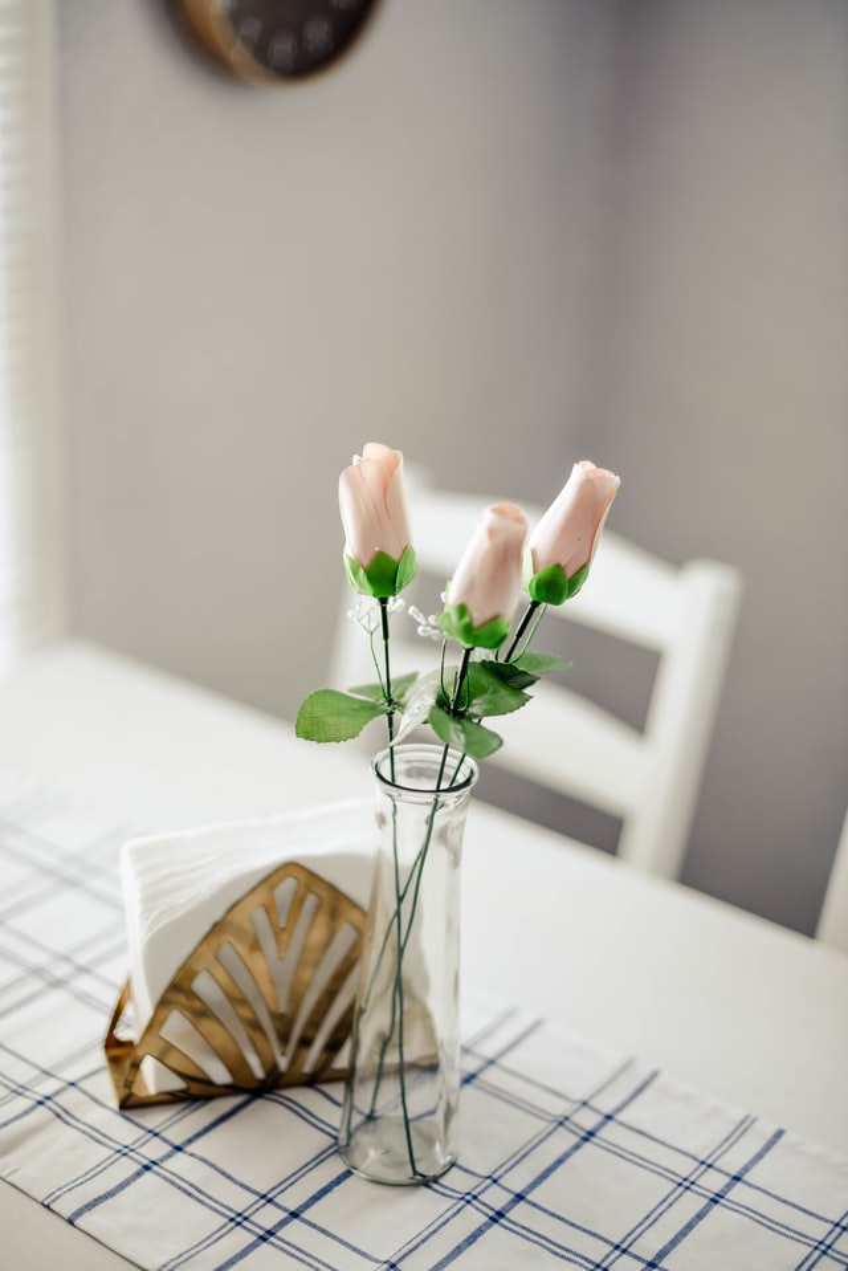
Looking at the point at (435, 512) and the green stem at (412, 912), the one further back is the point at (435, 512).
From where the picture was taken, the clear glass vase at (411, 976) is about 979 mm away.
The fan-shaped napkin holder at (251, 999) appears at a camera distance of 1028 mm.
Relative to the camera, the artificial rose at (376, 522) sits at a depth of 901 mm.
